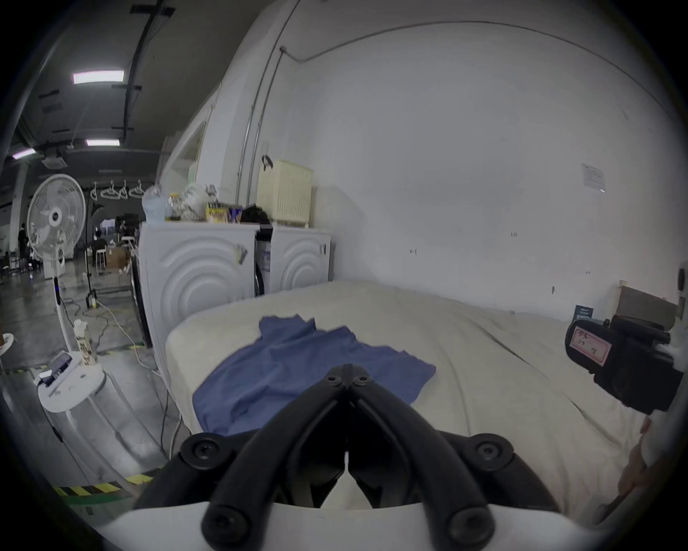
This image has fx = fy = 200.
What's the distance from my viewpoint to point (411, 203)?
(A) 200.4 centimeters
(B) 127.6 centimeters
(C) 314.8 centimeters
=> B
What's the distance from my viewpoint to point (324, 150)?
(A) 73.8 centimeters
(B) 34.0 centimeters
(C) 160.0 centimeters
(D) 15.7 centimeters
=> C
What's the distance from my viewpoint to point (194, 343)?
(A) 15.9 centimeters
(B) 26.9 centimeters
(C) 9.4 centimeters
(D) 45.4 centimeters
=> D
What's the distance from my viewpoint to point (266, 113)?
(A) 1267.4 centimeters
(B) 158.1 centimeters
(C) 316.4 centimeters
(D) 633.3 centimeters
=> B
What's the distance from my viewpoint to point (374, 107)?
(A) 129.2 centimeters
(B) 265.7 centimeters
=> A
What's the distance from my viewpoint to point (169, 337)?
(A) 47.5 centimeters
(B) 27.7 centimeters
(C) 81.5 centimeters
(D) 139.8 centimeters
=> A
